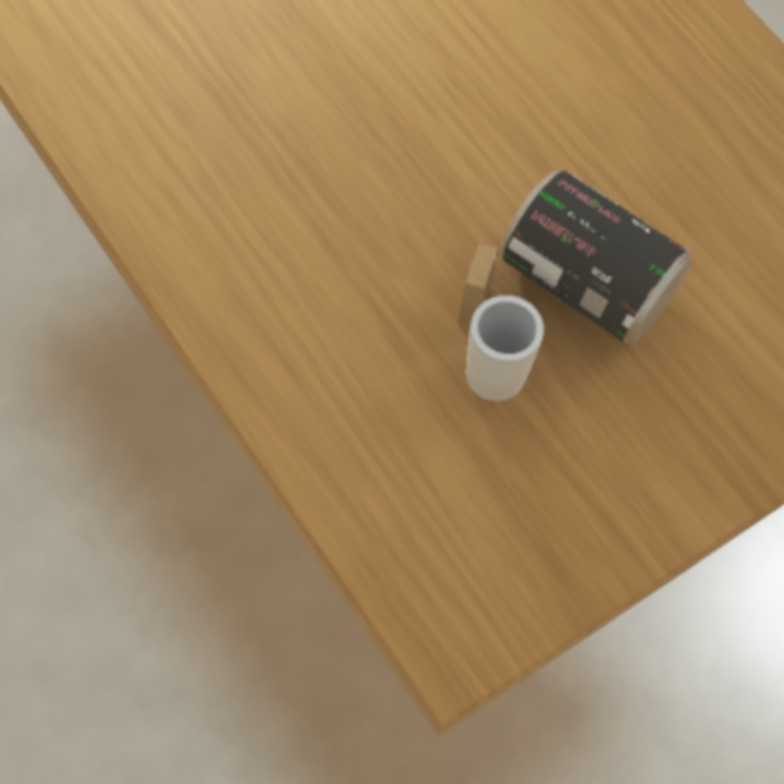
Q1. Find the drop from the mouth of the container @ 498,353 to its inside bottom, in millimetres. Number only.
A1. 66

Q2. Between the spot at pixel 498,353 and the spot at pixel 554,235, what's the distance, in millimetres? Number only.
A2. 97

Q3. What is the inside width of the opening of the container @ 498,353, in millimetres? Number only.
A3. 38

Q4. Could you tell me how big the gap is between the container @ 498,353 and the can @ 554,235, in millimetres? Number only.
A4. 37

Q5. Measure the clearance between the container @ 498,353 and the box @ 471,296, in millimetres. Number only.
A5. 13

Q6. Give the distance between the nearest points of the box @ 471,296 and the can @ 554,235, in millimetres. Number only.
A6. 10

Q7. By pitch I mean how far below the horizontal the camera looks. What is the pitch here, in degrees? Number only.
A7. 66

